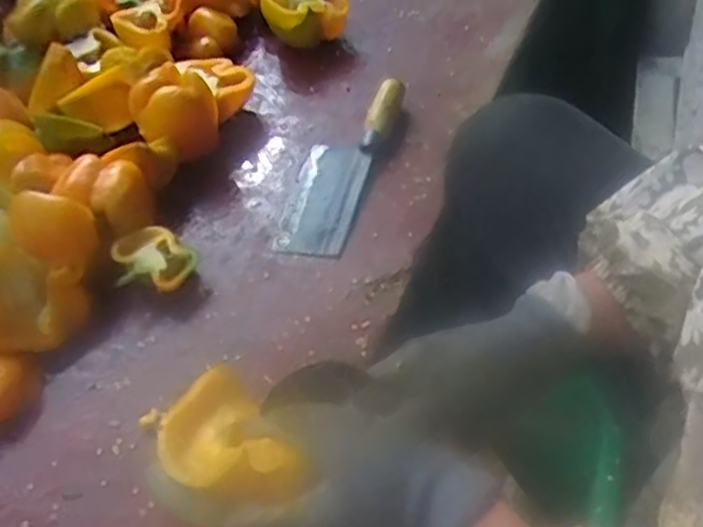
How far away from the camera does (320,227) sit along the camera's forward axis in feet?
2.16

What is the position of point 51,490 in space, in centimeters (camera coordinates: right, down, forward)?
(-20.9, 15.9, 51.3)

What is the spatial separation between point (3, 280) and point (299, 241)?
0.792 ft

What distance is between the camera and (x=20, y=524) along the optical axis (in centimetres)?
49.9

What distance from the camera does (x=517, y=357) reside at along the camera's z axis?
418 millimetres

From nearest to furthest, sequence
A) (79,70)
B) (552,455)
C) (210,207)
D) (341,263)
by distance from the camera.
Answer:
(552,455)
(341,263)
(210,207)
(79,70)

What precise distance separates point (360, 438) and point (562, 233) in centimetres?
30.9

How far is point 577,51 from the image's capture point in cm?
107.8

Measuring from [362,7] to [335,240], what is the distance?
0.37 metres

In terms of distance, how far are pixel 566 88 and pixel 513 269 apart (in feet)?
1.93

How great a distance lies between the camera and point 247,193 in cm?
71.6

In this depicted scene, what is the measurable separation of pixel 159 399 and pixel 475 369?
0.853ft

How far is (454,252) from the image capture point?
0.60m

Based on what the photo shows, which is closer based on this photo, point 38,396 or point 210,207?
point 38,396

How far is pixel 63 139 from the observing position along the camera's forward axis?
0.71 metres

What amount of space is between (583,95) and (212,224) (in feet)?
2.22

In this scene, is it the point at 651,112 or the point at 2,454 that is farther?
the point at 651,112

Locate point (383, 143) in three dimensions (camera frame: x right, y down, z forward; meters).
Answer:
(0.032, -0.118, 0.714)

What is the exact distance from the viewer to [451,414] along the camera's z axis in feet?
1.36

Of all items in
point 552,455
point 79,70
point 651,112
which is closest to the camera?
point 552,455

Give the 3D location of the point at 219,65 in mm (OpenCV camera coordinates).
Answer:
(-139, -209, 769)

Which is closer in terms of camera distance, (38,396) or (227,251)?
(38,396)

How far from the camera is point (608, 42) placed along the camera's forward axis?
1.09m
